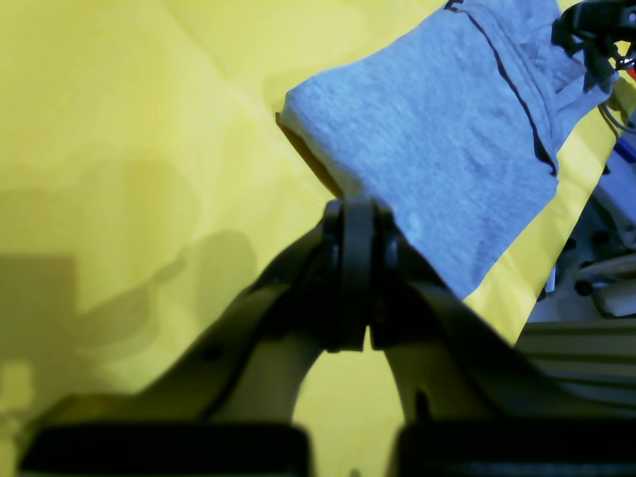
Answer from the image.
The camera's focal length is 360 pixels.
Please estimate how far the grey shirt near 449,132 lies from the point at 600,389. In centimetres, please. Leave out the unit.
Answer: 25.9
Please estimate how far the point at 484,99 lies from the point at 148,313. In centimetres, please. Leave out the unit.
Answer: 31.0
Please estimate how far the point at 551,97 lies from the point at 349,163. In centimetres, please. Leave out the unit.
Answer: 28.5
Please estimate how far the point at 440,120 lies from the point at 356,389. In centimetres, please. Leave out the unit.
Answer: 21.2
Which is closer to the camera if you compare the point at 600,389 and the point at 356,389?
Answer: point at 356,389
